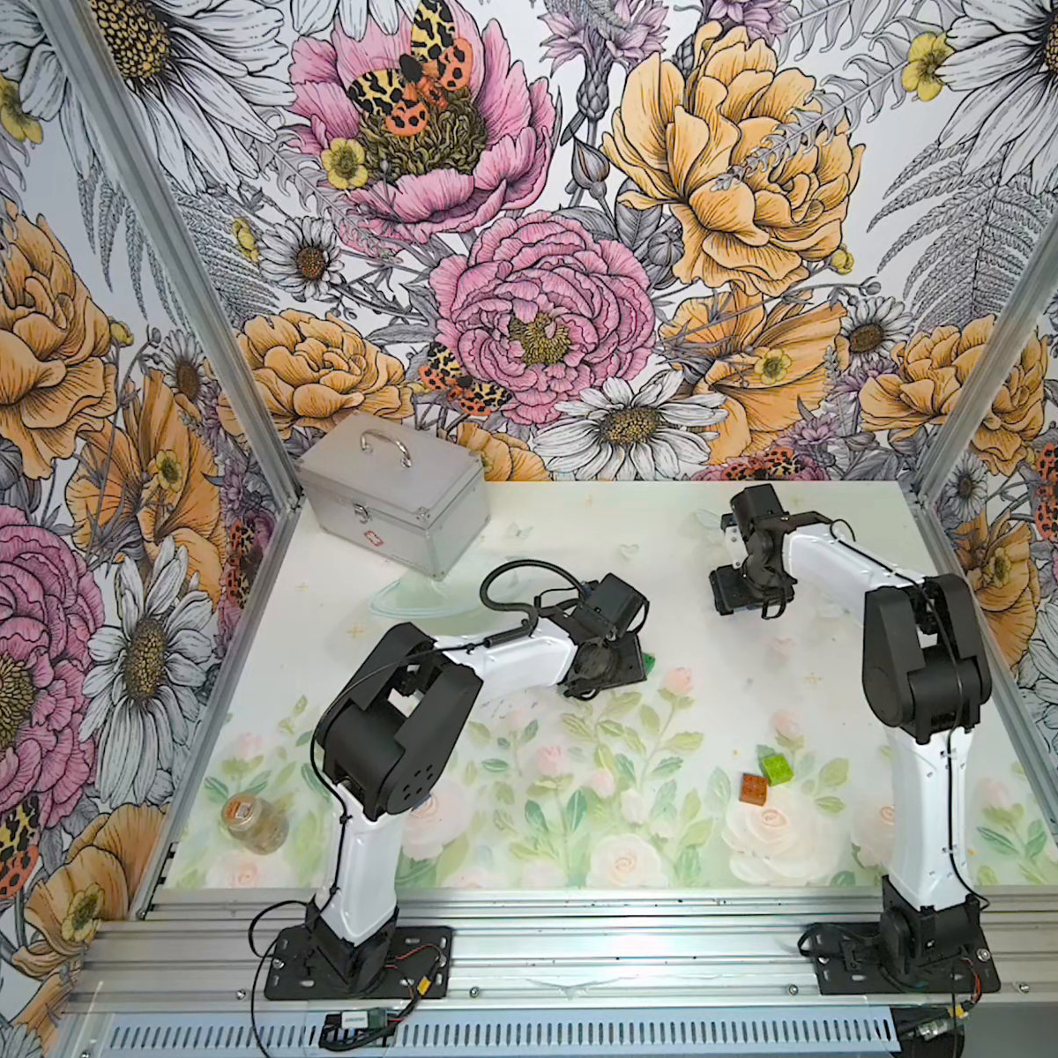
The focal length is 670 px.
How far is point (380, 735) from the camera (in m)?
0.528
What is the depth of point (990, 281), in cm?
97.7
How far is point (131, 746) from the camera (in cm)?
84.1
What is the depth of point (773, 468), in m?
1.263
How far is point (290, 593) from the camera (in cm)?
110.3
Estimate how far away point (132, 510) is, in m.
0.846
